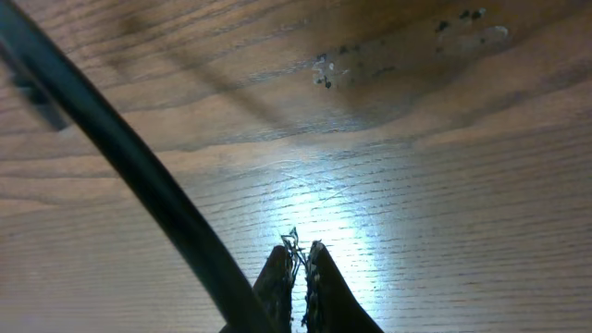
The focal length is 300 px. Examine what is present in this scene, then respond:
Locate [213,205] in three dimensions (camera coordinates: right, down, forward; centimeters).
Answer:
(-4.8, 2.4, 18.1)

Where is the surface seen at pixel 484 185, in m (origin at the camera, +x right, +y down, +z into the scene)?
(0.091, 0.010, 0.142)

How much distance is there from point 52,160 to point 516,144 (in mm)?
269

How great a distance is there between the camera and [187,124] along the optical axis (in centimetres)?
16.7

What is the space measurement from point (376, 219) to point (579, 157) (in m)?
0.09

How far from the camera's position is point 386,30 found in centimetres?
13.1

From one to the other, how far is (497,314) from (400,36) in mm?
156

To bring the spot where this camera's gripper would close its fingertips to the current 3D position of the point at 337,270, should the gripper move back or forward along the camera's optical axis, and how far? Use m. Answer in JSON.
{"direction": "back", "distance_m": 0.021}

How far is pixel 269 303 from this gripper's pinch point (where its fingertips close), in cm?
2.8

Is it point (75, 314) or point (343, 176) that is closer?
point (343, 176)

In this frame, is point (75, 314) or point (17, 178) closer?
point (17, 178)

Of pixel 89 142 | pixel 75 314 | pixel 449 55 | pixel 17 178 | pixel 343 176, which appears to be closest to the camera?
pixel 449 55

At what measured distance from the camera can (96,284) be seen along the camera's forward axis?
0.754 feet

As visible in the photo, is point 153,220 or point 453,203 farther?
point 153,220

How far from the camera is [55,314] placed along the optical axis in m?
0.25

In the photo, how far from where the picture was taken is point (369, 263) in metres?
0.17

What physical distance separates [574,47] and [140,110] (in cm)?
20.7

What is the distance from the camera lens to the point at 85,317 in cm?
24.6

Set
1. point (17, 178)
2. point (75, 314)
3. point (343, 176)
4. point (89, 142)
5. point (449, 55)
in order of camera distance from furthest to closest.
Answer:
point (75, 314)
point (17, 178)
point (89, 142)
point (343, 176)
point (449, 55)

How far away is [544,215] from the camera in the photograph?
141 millimetres

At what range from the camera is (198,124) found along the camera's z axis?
0.544 ft

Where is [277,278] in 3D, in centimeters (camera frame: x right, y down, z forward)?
(-0.4, 2.8, 7.5)

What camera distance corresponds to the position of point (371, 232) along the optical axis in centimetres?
16.3

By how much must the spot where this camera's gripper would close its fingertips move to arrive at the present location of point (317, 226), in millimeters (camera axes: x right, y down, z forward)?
(14, 0, 75)

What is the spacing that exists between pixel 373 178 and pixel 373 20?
0.243 feet

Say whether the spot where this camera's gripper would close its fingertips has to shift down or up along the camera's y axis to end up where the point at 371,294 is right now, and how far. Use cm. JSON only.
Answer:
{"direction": "down", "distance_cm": 4.1}

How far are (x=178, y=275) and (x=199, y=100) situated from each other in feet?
0.40
